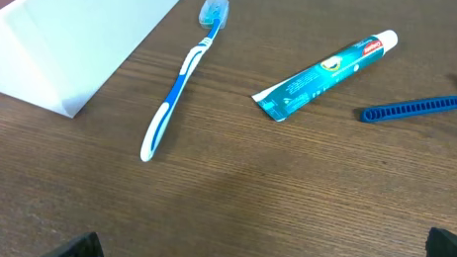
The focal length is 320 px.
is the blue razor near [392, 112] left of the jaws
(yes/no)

no

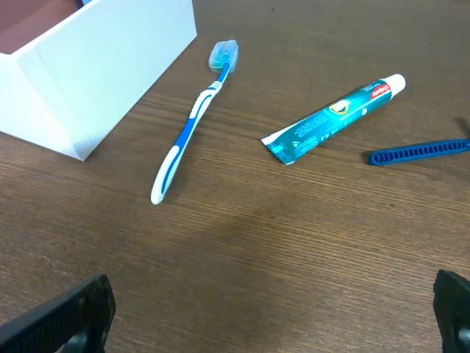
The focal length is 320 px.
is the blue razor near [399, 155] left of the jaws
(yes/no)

no

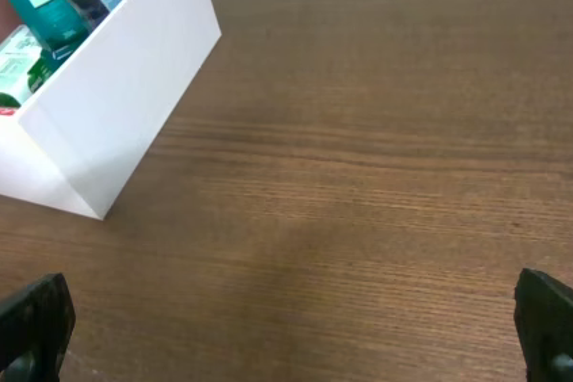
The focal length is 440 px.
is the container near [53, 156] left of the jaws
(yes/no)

yes

